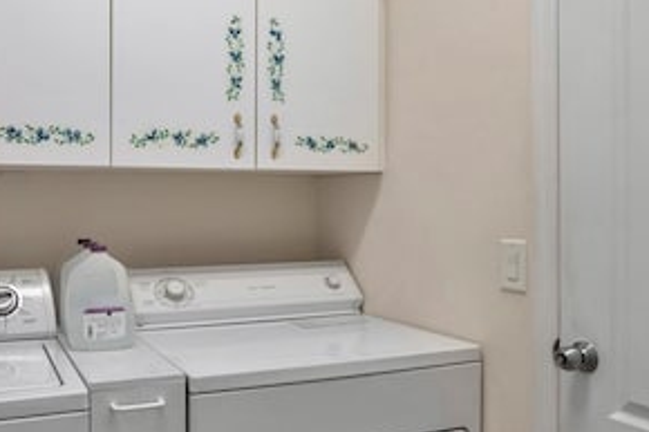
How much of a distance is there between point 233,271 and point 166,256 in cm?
24

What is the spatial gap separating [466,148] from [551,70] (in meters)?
0.31

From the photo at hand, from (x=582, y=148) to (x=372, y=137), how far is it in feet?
2.40

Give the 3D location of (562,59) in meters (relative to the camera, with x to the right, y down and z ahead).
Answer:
(0.49, -0.33, 1.49)

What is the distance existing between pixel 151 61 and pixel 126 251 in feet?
2.07

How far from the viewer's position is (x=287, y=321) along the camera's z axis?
6.68 ft

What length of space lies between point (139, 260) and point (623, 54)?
1419 millimetres

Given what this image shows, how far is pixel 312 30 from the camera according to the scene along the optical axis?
196cm

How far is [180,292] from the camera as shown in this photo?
191 centimetres

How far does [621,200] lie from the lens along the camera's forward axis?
54.3 inches

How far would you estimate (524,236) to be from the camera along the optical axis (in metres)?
1.58

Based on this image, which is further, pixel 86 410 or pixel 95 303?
pixel 95 303

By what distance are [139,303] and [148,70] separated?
2.15ft

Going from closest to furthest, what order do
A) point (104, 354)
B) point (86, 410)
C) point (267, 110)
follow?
point (86, 410) → point (104, 354) → point (267, 110)

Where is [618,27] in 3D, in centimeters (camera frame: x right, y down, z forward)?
(56, -37, 138)

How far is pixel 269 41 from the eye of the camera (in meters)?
1.89

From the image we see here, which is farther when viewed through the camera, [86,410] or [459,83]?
[459,83]

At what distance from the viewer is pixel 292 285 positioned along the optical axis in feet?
6.90

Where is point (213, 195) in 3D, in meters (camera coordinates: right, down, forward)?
(-0.38, -0.07, 2.19)

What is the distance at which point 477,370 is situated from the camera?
67.1 inches

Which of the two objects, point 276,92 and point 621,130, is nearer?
point 621,130

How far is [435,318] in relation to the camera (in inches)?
73.6

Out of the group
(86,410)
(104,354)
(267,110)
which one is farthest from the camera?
(267,110)
